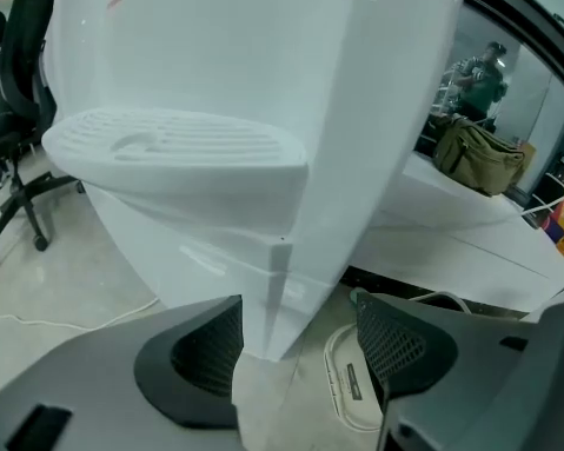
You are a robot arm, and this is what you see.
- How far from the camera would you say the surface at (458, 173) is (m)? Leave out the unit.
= 0.305
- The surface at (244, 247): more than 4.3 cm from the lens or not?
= Yes
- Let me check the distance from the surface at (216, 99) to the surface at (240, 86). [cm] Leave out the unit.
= 1.5
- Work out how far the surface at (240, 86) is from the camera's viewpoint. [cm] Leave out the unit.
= 6.4
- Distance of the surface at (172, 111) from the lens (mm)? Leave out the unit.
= 82
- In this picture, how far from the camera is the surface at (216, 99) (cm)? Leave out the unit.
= 7.1
